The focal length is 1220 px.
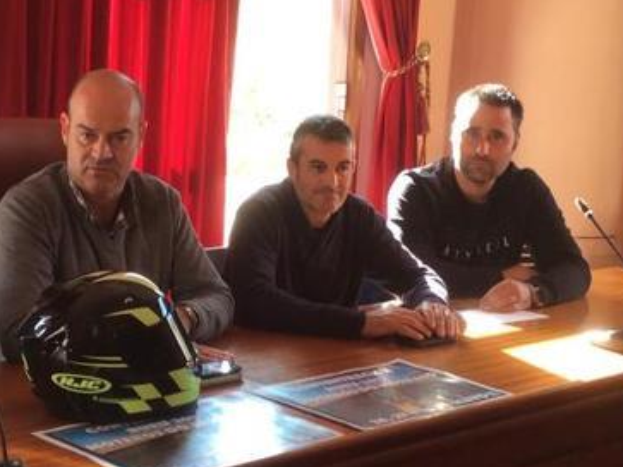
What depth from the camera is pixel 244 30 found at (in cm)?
398

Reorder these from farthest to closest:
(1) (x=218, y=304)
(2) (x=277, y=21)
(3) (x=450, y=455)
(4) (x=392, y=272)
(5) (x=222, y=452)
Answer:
(2) (x=277, y=21)
(4) (x=392, y=272)
(1) (x=218, y=304)
(3) (x=450, y=455)
(5) (x=222, y=452)

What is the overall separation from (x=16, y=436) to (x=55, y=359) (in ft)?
0.39

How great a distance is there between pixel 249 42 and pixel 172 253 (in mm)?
1730

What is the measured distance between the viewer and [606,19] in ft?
14.5

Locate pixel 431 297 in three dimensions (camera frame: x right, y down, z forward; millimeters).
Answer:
(255, 138, 2619)

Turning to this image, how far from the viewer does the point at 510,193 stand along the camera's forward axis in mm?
3040

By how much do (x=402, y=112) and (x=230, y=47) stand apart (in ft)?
2.64

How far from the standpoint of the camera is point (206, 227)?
3.73m

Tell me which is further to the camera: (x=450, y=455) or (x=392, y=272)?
(x=392, y=272)

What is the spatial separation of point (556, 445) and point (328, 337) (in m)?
0.47

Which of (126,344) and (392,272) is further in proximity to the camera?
(392,272)

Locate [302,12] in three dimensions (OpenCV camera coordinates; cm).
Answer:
(-3, -74, 416)

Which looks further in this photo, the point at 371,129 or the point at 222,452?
the point at 371,129

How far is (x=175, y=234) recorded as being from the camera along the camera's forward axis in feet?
7.93

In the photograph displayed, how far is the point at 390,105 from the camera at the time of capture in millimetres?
4257

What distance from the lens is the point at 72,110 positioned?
2229 millimetres

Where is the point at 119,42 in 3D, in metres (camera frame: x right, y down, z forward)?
(-0.54, -0.54, 3.45)

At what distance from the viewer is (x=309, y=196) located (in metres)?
2.60

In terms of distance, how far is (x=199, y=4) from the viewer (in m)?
3.62

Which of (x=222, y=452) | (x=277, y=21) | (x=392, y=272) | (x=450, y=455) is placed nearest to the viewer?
(x=222, y=452)

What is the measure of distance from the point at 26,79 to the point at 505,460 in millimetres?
1759

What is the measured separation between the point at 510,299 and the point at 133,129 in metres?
0.93
